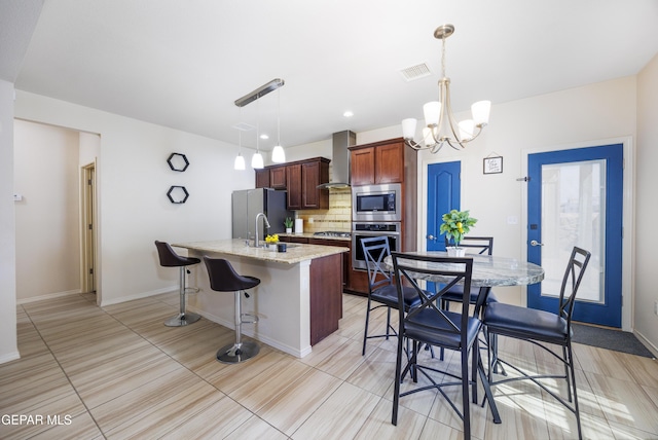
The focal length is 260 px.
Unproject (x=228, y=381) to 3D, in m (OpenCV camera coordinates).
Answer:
(-0.79, 1.27, 2.04)

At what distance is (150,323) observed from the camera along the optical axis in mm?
3135

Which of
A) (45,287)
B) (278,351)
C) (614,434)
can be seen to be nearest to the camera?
(614,434)

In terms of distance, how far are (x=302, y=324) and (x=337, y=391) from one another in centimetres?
63

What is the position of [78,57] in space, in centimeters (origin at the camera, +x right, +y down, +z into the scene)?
(-237, -154, 245)

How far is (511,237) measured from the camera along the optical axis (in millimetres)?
3412

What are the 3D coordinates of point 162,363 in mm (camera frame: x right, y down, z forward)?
(-1469, 1269, 2289)

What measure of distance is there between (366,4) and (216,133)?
3715 millimetres

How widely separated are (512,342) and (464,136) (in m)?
2.12

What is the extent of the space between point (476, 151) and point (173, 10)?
3.69 meters

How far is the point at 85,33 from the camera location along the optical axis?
2.13 m

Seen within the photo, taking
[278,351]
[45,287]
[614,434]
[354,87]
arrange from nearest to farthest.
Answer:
[614,434] → [278,351] → [354,87] → [45,287]

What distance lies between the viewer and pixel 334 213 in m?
5.11

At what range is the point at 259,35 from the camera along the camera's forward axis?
215 centimetres

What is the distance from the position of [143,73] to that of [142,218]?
228 cm

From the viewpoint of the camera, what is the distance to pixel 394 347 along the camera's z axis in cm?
252

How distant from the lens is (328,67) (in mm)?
2607

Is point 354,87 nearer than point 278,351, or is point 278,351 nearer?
point 278,351

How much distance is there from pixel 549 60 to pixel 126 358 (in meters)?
4.88

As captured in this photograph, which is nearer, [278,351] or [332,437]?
[332,437]

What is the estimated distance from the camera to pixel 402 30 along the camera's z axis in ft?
6.84

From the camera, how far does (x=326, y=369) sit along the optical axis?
2.18 m
